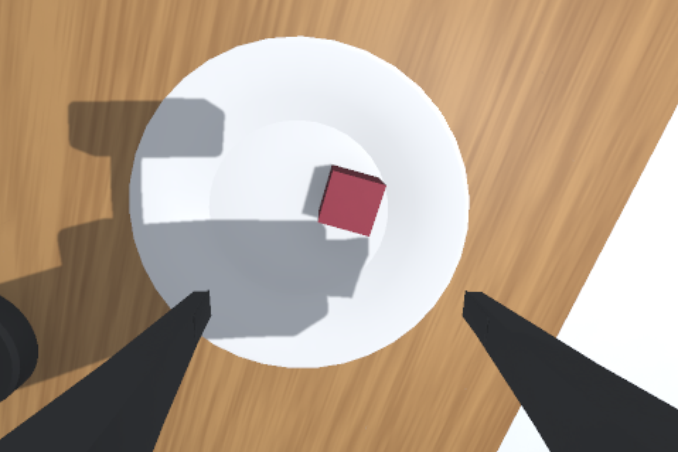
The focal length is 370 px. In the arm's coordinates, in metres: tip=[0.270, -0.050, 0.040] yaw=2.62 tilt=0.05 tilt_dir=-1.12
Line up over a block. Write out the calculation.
Block: pixel (351, 200)
Where the gripper would land: (332, 230)
Offset right in the picture ≈ 0.010 m
Offset up in the picture ≈ 0.027 m
Picture right, in the arm's axes = (cos(yaw), sin(yaw)) = (cos(2.62), sin(2.62)) = (-0.867, 0.498)
Picture up, in the arm's axes = (-sin(yaw), cos(yaw)) = (-0.498, -0.867)
Move = offset right × picture right + offset up × picture up = 0.010 × (-0.867, 0.498) + 0.027 × (-0.498, -0.867) = (-0.022, -0.018) m
Target = tip + move = (0.270, -0.050) + (-0.022, -0.018) = (0.248, -0.068) m
Length of the move = √((-0.022)² + (-0.018)²) = 0.028 m
Lined up before the move (within 0.02 m)? 0.028 ≥ 0.02, so no
